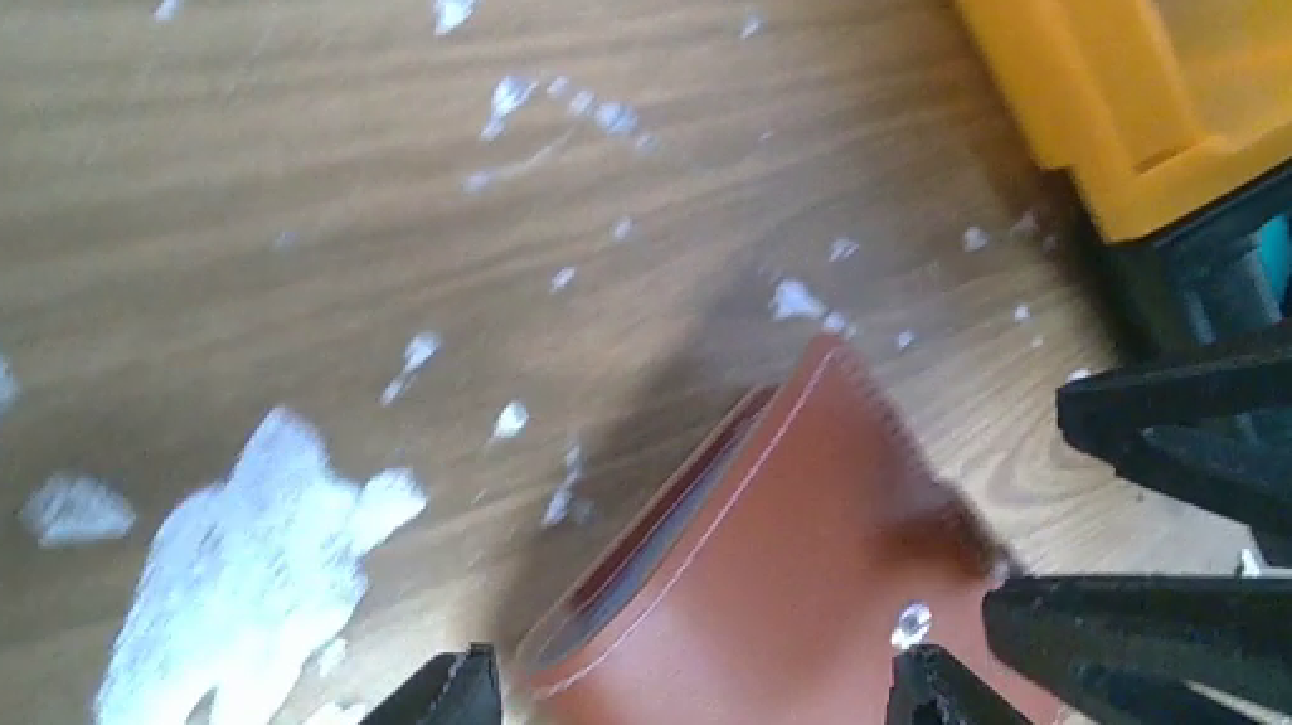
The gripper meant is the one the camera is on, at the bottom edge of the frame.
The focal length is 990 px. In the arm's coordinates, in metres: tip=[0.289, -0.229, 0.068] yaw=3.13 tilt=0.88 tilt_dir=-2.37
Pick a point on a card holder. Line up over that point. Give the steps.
Card holder: at (724, 648)
Where the gripper would land: (419, 643)
Error right in the picture ≈ 0.042 m
Error up in the picture ≈ -0.004 m
Picture right, in the arm's axes = (cos(yaw), sin(yaw)) = (cos(3.13), sin(3.13)) = (-1.000, 0.012)
Picture up, in the arm's axes = (-sin(yaw), cos(yaw)) = (-0.012, -1.000)
Move = error right * picture right + error up * picture up = 0.042 * (-1.000, 0.012) + (-0.004) * (-0.012, -1.000) = (-0.042, 0.005) m
Goal = tip + move = (0.289, -0.229) + (-0.042, 0.005) = (0.247, -0.224) m
Distance to move = sqrt((-0.042)^2 + 0.005^2) = 0.042 m
Lined up before the move (within 0.02 m)? 0.042 >= 0.02, so no
